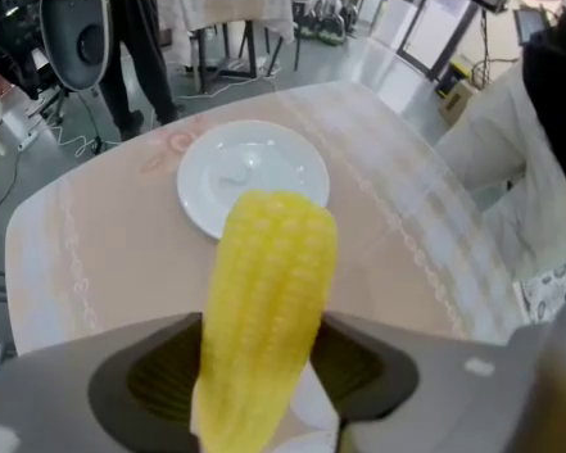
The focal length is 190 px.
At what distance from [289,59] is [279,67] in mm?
264

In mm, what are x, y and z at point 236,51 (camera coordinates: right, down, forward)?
(-413, -1757, 1507)

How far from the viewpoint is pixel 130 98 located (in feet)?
3.49

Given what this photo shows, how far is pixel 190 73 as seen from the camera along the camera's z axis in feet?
4.15

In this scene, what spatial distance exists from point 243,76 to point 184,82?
1.625 ft

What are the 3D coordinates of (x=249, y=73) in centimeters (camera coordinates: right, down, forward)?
(-24.8, -128.2, 135.5)

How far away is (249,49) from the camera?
1.25 m

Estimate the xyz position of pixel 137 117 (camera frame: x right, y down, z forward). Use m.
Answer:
(-0.925, -0.714, 0.950)

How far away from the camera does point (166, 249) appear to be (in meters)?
0.19

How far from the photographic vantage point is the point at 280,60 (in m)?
1.59

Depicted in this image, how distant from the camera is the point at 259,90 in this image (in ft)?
4.34

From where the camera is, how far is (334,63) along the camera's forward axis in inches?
71.09

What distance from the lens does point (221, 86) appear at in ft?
4.17

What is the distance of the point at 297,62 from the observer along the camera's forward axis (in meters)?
1.64
